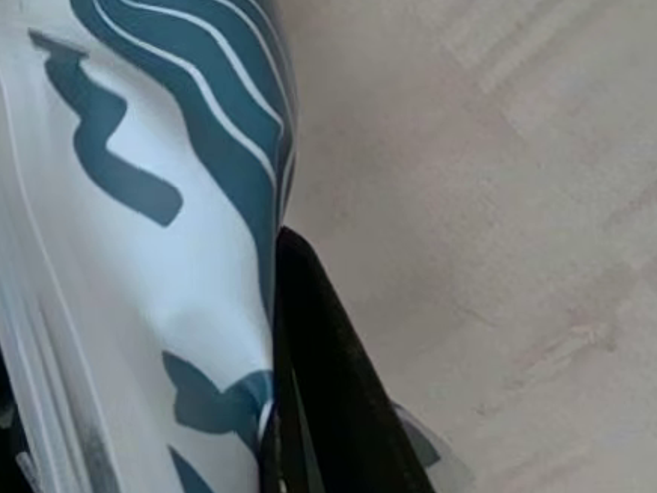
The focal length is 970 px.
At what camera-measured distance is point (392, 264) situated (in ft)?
0.76

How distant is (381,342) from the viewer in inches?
8.99

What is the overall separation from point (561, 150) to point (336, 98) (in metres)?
0.05

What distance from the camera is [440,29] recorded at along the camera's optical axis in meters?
0.24

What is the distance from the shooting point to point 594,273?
22.6 centimetres

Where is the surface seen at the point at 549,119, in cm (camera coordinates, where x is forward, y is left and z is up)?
(23.1, -4.8, 2.8)

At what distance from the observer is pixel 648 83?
9.07 inches

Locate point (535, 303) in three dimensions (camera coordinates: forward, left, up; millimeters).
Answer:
(226, -44, -13)

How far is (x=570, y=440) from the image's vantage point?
8.73 inches

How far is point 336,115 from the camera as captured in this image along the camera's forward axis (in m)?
0.24

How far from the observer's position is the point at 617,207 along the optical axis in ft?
0.75

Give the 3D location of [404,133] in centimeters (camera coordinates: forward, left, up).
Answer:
(23.4, -1.6, 2.6)

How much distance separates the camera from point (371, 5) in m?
0.24
